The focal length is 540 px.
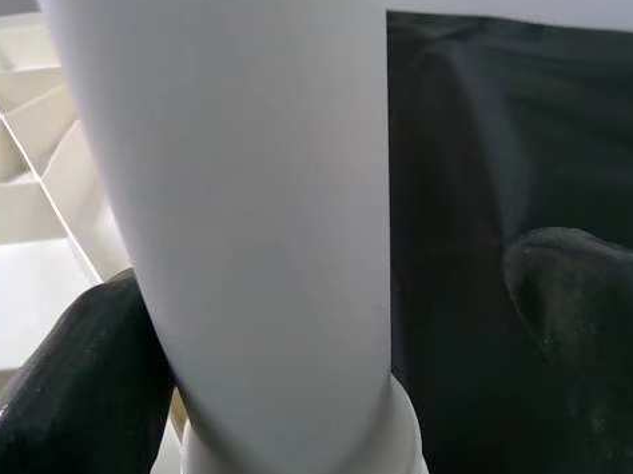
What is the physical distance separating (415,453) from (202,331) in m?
0.042

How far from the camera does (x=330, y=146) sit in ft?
0.196

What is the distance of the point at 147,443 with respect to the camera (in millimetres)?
73

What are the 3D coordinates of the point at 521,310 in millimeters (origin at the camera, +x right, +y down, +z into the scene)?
(34, 12, 91)

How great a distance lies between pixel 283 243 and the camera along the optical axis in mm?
63

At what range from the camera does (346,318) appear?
71mm

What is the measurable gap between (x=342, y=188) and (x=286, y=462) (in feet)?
0.139

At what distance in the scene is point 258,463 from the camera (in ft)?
0.261

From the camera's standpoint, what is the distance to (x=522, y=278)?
0.090 m

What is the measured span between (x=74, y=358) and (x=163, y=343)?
0.043 ft

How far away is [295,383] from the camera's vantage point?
2.84 inches

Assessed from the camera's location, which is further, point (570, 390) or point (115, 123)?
point (570, 390)

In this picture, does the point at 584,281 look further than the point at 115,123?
Yes

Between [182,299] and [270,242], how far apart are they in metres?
0.015

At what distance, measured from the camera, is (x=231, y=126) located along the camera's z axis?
0.184 ft

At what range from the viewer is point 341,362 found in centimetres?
7.3

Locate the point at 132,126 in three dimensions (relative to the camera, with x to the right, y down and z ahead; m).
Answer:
(-0.020, -0.012, 0.057)

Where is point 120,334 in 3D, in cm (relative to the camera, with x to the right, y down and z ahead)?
(-2.5, 1.2, 6.9)
